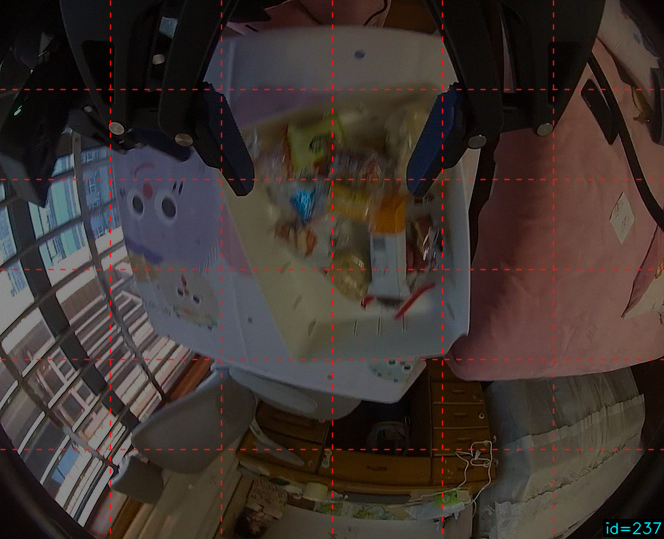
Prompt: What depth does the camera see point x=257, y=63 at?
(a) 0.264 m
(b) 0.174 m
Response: a

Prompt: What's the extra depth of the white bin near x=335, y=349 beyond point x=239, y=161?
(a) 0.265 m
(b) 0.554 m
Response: a

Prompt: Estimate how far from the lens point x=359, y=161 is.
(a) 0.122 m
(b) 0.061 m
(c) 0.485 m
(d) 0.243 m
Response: d

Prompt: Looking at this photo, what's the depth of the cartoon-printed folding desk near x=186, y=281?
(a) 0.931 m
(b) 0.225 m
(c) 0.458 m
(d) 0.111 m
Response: c

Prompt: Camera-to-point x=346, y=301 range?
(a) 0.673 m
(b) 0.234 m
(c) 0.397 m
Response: c

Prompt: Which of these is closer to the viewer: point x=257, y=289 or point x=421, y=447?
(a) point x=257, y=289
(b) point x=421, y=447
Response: a

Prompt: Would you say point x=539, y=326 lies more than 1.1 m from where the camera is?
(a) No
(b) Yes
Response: a

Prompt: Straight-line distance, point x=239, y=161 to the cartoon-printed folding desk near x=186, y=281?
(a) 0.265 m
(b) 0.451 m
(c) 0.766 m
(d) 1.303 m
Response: b

